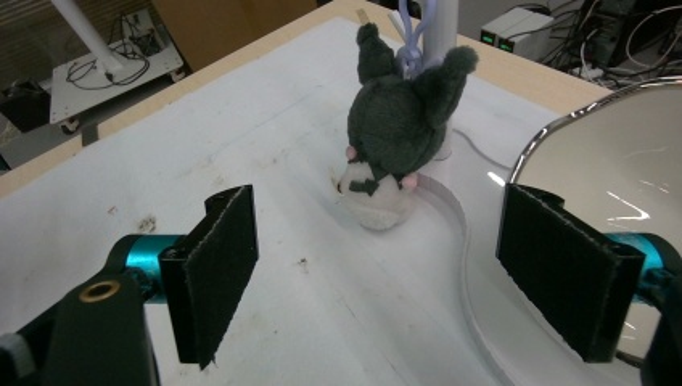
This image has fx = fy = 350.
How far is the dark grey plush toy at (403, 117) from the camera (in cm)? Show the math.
Actual span ≈ 5.8 cm
Endpoints: (352, 105), (446, 127)
Span in pixels = √((446 − 352)² + (127 − 105)²) = 97 px
Distance = focal length × actual span ÷ span in pixels = 350 × 5.8 ÷ 97 = 20.9 cm
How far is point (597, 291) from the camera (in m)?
0.07
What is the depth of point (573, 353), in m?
0.17
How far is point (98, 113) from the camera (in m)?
1.80
